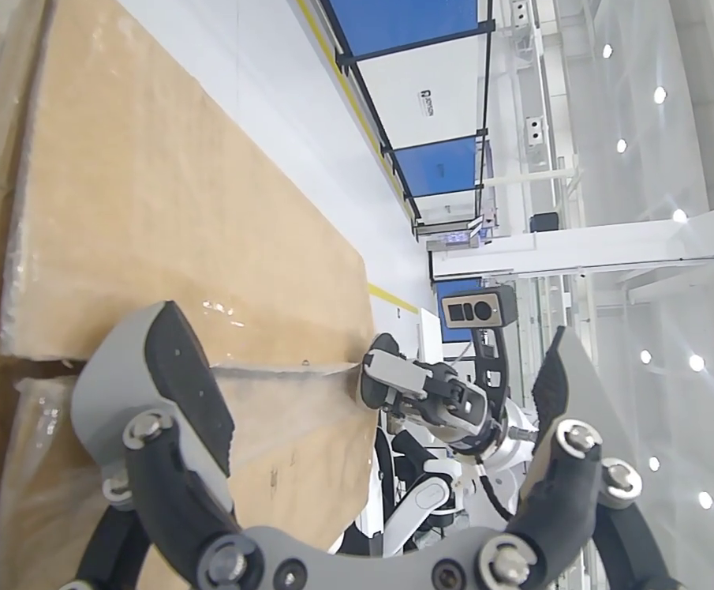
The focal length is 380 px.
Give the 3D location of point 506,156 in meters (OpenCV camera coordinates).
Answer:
(3.088, -2.855, 7.739)

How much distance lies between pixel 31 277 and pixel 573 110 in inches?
405.21

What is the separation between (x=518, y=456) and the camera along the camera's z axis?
0.339m

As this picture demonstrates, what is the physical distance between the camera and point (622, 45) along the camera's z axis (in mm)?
7379

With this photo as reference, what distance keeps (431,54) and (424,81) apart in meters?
0.283

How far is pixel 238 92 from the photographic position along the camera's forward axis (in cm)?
158.9

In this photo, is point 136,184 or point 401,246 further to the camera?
point 401,246

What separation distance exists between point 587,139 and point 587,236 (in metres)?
3.132

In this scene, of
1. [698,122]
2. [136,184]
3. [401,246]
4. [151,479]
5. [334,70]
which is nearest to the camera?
[151,479]

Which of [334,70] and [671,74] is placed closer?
[334,70]

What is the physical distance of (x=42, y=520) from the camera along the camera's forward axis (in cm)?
8.6

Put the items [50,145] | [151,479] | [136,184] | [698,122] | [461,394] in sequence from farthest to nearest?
[698,122] > [461,394] > [136,184] > [50,145] > [151,479]

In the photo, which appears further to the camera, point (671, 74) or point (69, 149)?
point (671, 74)

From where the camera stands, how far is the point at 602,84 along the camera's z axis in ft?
26.052

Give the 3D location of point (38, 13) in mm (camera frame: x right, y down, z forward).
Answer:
(-84, -74, 97)

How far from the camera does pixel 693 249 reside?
18.524 ft

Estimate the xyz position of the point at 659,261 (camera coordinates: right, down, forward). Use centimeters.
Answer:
(505.9, -57.9, 599.7)

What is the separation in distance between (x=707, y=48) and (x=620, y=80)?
1893 mm

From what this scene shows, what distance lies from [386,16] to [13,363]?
9.905 ft

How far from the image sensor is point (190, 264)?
5.73 inches

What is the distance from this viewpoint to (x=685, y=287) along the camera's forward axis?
633.5 centimetres

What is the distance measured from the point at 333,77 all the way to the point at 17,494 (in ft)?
10.182

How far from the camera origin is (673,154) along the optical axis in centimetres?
654.1
